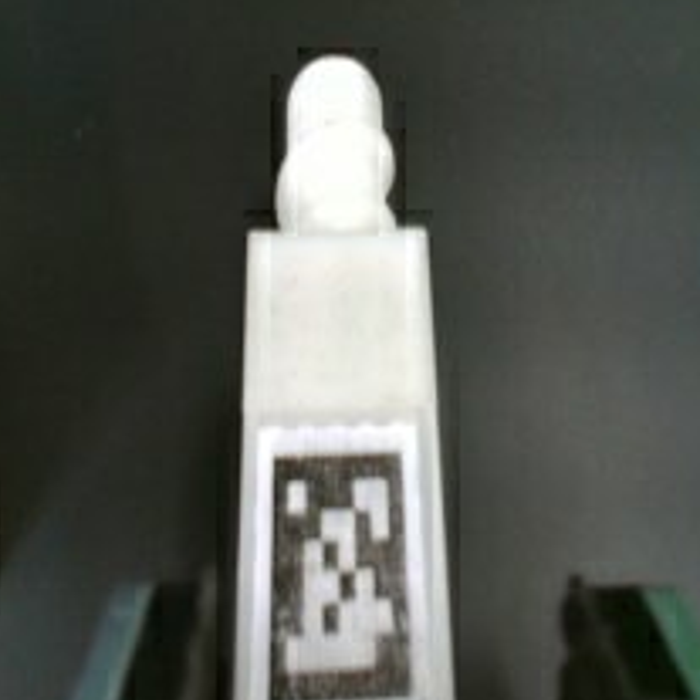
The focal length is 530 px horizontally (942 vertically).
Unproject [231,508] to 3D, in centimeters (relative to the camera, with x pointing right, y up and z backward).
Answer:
(-2.4, -1.8, -10.9)

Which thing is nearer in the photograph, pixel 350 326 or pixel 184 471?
pixel 350 326

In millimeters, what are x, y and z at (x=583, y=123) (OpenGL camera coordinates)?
(58, 32, -133)

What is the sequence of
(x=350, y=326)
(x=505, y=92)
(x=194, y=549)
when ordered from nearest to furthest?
1. (x=350, y=326)
2. (x=194, y=549)
3. (x=505, y=92)

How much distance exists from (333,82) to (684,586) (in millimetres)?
91

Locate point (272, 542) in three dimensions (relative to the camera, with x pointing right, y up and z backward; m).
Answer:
(-0.011, -0.016, -0.078)

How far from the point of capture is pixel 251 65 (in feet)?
0.44

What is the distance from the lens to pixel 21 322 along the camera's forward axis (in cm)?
11.7

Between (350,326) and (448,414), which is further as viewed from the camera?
(448,414)

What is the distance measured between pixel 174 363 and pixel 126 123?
3.8cm

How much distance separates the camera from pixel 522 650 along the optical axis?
104 mm

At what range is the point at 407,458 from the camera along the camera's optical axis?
3.19 inches

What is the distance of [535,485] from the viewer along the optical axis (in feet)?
0.37

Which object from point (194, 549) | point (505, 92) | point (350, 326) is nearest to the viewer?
point (350, 326)

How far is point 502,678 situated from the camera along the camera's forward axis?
10.3 centimetres

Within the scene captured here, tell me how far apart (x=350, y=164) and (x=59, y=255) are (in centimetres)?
7.0

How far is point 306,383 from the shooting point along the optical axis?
8.3 centimetres

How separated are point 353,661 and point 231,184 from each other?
0.07 meters

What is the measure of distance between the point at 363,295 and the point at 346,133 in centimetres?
2.1

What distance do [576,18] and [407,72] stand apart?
4.7 centimetres

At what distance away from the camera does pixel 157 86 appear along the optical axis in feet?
0.43

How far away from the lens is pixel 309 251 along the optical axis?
8.9cm

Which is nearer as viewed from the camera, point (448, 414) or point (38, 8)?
point (448, 414)
